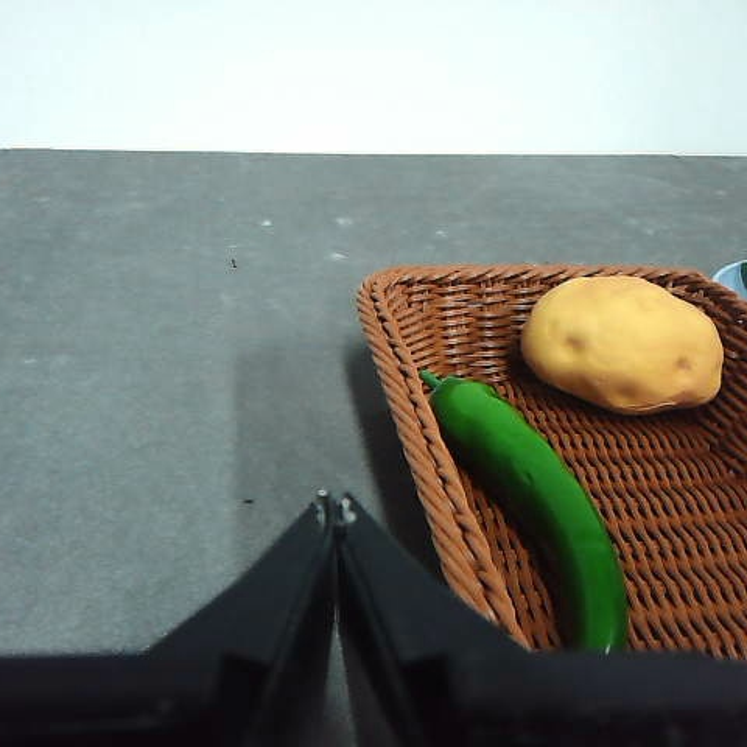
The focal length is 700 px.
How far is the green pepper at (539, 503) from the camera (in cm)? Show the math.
Physical span ≈ 12.6 cm
Endpoints: (460, 378), (625, 640)
Span in pixels = √((625 − 460)² + (640 − 378)²) = 310 px
Distance = focal length × physical span / span in pixels = 700 × 12.6 / 310 = 28.5 cm
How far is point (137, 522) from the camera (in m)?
0.29
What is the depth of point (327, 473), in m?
0.32
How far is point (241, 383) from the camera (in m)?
0.38
